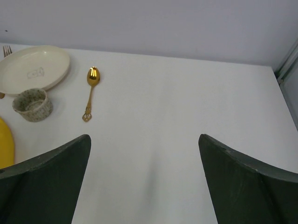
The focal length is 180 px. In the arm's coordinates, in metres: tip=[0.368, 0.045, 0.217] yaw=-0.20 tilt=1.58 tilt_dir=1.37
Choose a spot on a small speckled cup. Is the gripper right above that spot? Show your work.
Small speckled cup: pixel (31, 104)
Going straight down, the gripper lands at: (147, 203)
Gap right in the picture ≈ -0.275 m
Gap up in the picture ≈ 0.211 m
Picture right, in the arm's axes = (cos(yaw), sin(yaw)) = (cos(-0.20), sin(-0.20)) = (0.980, -0.199)
Picture up, in the arm's axes = (-sin(yaw), cos(yaw)) = (0.199, 0.980)
Move = gap right · picture right + gap up · picture up = -0.275 · (0.980, -0.199) + 0.211 · (0.199, 0.980) = (-0.228, 0.262) m
New position = tip + move = (0.368, 0.045) + (-0.228, 0.262) = (0.140, 0.307) m
Distance to move = √((-0.228)² + 0.262²) = 0.347 m
Lined up (within 0.02 m)? 0.347 ≥ 0.02, so no
